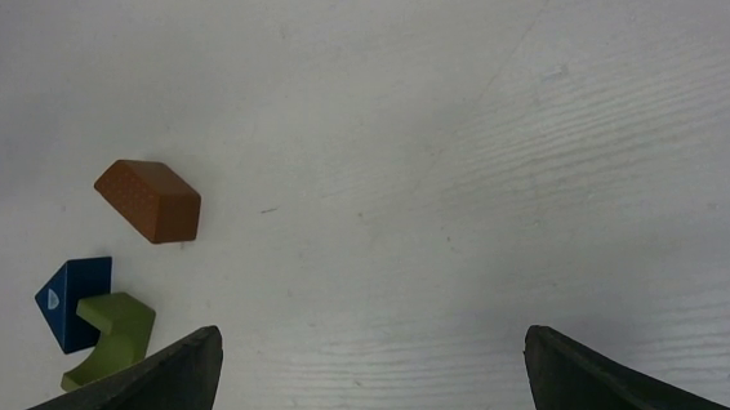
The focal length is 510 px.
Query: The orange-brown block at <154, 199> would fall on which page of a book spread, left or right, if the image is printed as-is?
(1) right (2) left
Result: (2) left
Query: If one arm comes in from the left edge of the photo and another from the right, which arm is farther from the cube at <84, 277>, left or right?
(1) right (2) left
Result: (1) right
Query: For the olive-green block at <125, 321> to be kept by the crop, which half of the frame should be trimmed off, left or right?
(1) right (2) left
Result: (1) right
